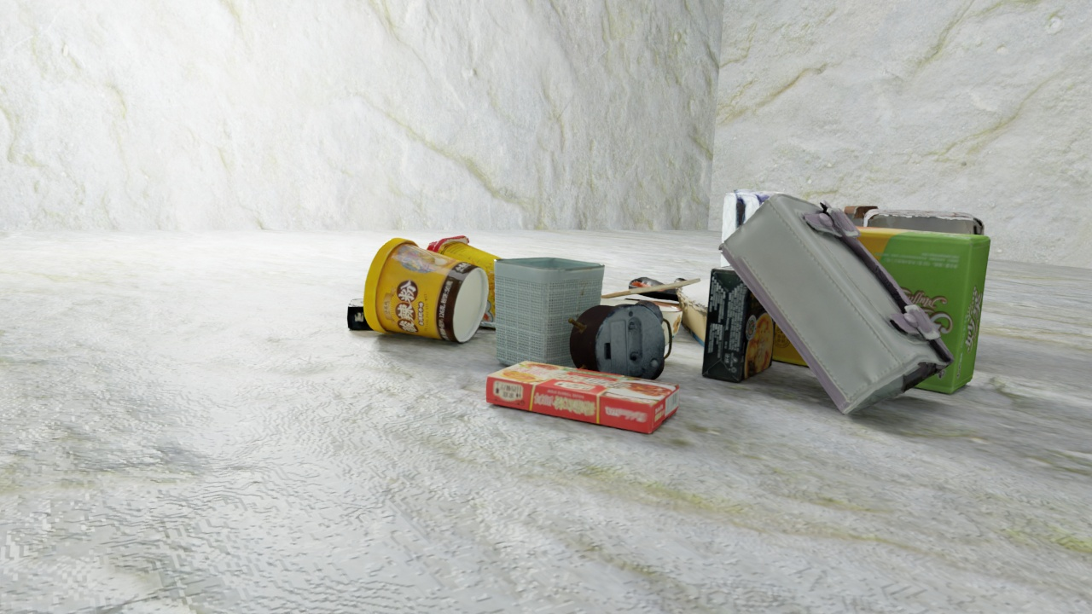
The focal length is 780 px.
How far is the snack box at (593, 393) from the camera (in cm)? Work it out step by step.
Edge pixels: (486, 380), (676, 411)
Physical size ≈ 16.6 cm
Size in pixels = √((676 - 486)² + (411 - 380)²) = 193 px
Distance from the camera = focal length × physical size / size in pixels = 780 × 16.6 / 193 = 67.1 cm
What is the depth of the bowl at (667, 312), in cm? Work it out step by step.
Edge pixels: (603, 296), (676, 334)
Physical size ≈ 9.2 cm
Size in pixels = √((676 - 603)² + (334 - 296)²) = 82 px
Distance from the camera = focal length × physical size / size in pixels = 780 × 9.2 / 82 = 87.5 cm
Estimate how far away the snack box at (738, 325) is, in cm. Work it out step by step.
Edge pixels: (733, 270), (724, 381)
Physical size ≈ 11.8 cm
Size in pixels = √((733 - 724)² + (381 - 270)²) = 111 px
Distance from the camera = focal length × physical size / size in pixels = 780 × 11.8 / 111 = 82.9 cm
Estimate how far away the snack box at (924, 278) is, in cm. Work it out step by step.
Edge pixels: (777, 327), (980, 326)
Physical size ≈ 22.0 cm
Size in pixels = √((980 - 777)² + (327 - 326)²) = 203 px
Distance from the camera = focal length × physical size / size in pixels = 780 × 22.0 / 203 = 84.5 cm
